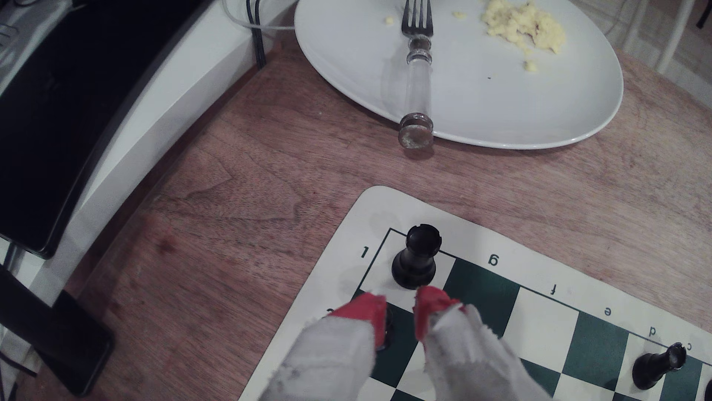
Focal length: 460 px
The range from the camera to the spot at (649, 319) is 0.213 m.
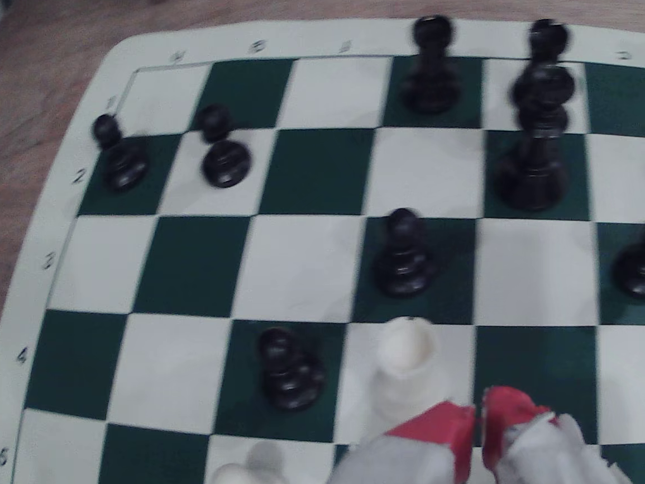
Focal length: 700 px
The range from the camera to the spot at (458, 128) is 0.237 m.
